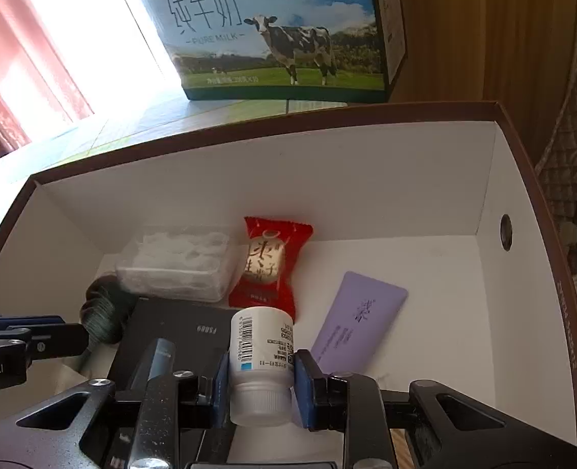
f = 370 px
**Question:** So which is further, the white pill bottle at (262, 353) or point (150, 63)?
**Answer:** Point (150, 63)

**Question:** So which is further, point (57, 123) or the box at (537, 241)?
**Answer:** Point (57, 123)

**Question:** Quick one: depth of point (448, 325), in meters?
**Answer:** 0.23 meters

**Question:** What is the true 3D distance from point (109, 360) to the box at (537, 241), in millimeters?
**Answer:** 294 millimeters

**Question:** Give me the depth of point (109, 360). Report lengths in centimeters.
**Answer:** 26 centimeters

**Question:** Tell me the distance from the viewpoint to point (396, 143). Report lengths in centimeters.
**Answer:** 20 centimeters

